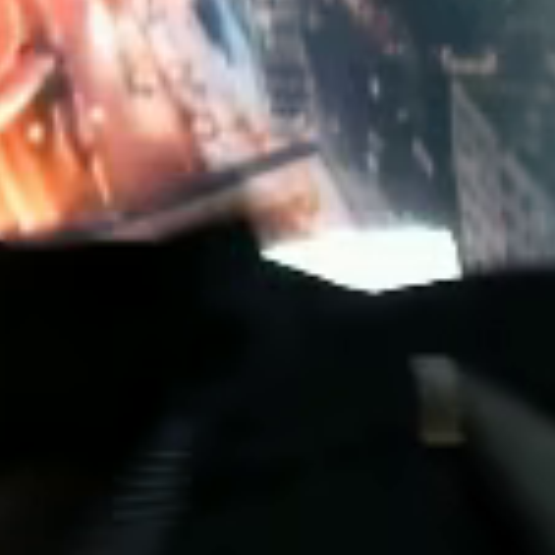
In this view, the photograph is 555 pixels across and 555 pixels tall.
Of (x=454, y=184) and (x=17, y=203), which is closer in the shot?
(x=17, y=203)

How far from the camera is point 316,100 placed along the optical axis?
53.8cm

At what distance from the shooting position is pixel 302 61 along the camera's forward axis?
0.537 metres

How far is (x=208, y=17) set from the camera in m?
0.495

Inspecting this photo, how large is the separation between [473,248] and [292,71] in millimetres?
145

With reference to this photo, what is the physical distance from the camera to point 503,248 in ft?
2.060

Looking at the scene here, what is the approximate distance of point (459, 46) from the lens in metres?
0.644

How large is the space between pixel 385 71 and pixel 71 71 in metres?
0.204

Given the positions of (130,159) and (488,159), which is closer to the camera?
(130,159)

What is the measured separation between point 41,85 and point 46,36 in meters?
0.021

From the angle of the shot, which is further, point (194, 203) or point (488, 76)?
point (488, 76)

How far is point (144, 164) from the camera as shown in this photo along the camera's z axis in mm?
446

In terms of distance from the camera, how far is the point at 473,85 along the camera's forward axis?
64.7cm

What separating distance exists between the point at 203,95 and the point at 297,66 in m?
0.070

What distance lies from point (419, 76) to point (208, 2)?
0.151m

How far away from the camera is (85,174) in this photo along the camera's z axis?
0.423 metres

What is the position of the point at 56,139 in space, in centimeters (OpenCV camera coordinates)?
(-7.8, -4.9, 41.7)

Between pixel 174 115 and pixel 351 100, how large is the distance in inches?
4.75

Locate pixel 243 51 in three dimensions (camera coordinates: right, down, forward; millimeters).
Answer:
(-15, -98, 507)

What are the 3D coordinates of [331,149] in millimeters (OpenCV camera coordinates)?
(25, -58, 537)

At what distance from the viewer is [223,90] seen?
0.489m
